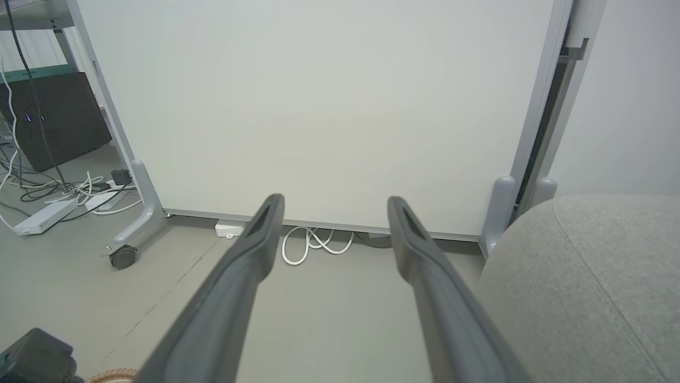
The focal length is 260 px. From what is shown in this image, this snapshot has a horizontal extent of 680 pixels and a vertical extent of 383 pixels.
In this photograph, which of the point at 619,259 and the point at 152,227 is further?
the point at 152,227

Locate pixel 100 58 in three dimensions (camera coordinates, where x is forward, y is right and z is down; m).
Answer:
(0.612, -0.579, -0.327)

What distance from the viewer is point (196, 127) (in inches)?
25.64

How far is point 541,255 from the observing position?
256mm

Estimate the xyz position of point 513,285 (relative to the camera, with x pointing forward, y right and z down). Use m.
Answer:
(0.278, 0.194, 0.104)

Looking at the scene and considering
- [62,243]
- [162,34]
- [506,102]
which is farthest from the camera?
[62,243]

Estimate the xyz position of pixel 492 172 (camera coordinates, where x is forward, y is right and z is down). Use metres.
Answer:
(0.555, 0.337, -0.039)

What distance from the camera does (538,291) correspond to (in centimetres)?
23.7

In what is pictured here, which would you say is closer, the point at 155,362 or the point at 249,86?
the point at 155,362

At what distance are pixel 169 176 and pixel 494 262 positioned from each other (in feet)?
2.701

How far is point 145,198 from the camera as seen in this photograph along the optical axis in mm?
788

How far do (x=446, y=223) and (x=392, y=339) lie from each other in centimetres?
29.6

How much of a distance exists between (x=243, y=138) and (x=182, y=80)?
0.617 feet

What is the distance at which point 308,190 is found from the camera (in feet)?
2.208

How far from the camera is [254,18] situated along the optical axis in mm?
501

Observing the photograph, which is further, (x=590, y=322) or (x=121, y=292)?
(x=121, y=292)

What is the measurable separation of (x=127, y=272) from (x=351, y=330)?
2.057 feet

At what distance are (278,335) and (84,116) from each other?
204.5cm

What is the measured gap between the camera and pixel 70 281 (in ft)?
2.210

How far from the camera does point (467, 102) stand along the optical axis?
497 mm

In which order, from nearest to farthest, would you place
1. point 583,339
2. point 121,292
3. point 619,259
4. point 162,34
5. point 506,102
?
1. point 583,339
2. point 619,259
3. point 506,102
4. point 162,34
5. point 121,292

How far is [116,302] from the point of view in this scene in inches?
23.88

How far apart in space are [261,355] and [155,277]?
38.7 cm
